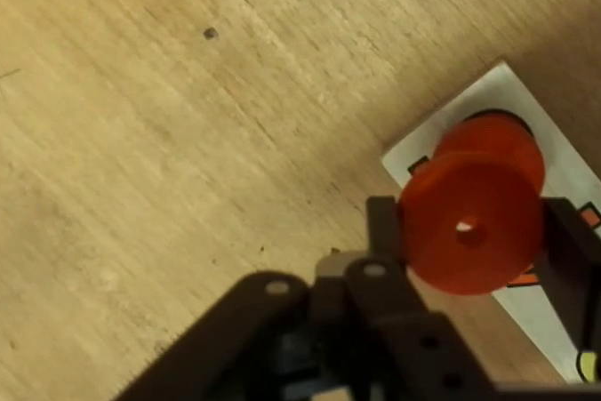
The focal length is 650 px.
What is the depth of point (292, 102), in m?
0.235
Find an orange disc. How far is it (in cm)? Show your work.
Location: (465, 188)
Opposite edges: (398, 203), (541, 203)
Span in the image = 541 − 398 = 143 px
Real span ≈ 3.5 cm
Distance = focal length × real span ÷ span in the image = 650 × 3.5 ÷ 143 = 15.9 cm
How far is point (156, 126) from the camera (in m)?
0.242
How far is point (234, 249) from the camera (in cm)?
25.2
